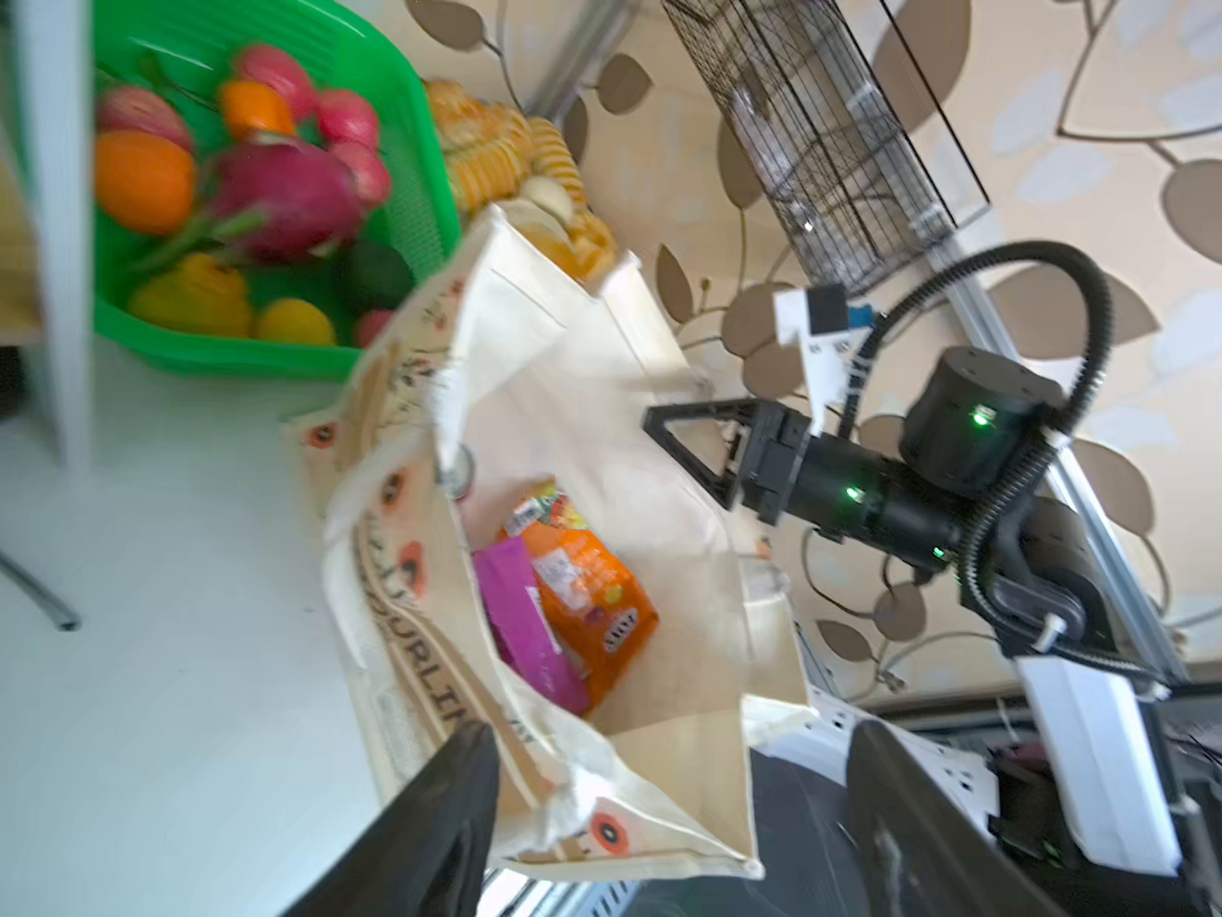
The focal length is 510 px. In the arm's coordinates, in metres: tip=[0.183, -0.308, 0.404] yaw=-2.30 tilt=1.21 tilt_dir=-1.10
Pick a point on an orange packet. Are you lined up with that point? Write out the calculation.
Orange packet: at (595, 595)
Spot straight below the gripper: (252, 813)
Gap right in the image ≈ 0.142 m
Gap up in the image ≈ 0.125 m
Image right, in the arm's axes = (cos(yaw), sin(yaw)) = (cos(-2.30), sin(-2.30)) = (-0.666, -0.746)
Image up, in the arm's axes = (-sin(yaw), cos(yaw)) = (0.746, -0.666)
Move = gap right × image right + gap up × image up = 0.142 × (-0.666, -0.746) + 0.125 × (0.746, -0.666) = (-0.001, -0.189) m
Goal = tip + move = (0.183, -0.308) + (-0.001, -0.189) = (0.182, -0.497) m
Distance to move = √((-0.001)² + (-0.189)²) = 0.189 m
Lined up (within 0.02 m)? 0.189 ≥ 0.02, so no
